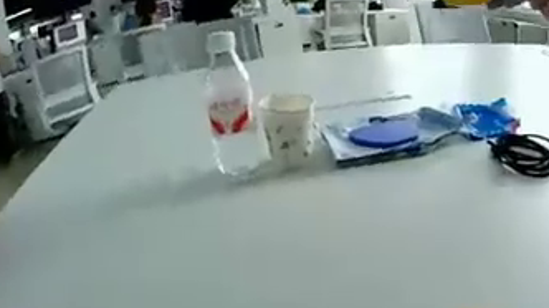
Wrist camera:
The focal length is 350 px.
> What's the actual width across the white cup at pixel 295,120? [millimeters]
About 55 mm
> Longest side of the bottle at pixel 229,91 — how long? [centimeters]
About 17.4 cm
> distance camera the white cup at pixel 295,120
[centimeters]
About 39.7 cm
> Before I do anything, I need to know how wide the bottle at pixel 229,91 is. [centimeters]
About 5.2 cm
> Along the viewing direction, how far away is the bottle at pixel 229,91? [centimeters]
About 37.6 cm
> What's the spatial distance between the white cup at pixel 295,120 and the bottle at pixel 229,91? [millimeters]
About 82 mm
